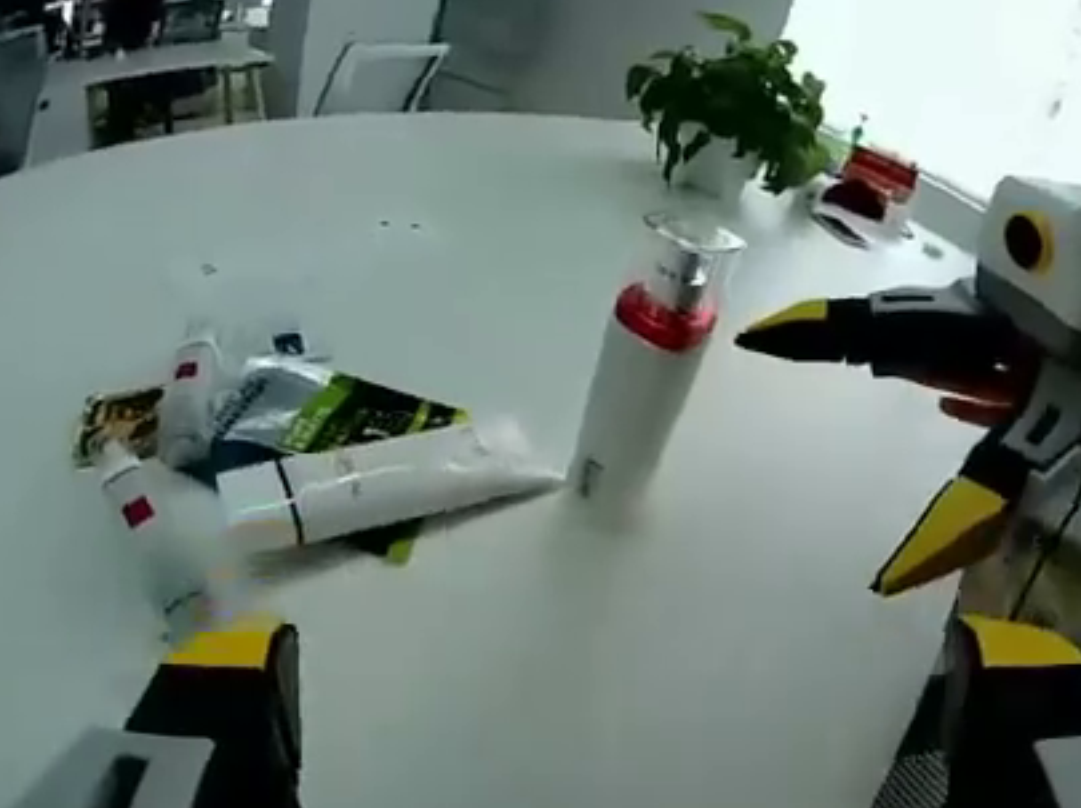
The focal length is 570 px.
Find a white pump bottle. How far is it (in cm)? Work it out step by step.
Position in the image: (644, 377)
Edge pixels: (605, 338), (694, 374)
Size in pixels = √((694 - 605)² + (374 - 338)²) = 96 px
Real size ≈ 4.3 cm
Distance = focal length · real size / size in pixels = 570 · 4.3 / 96 = 25.5 cm
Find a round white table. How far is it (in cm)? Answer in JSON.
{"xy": [567, 804], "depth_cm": 17.3}
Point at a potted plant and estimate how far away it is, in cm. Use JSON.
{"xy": [735, 110], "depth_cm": 85.2}
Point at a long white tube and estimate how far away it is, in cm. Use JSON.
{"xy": [393, 486], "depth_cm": 25.5}
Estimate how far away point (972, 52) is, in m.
1.710
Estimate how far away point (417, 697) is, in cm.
19.5
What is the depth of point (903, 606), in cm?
30.3
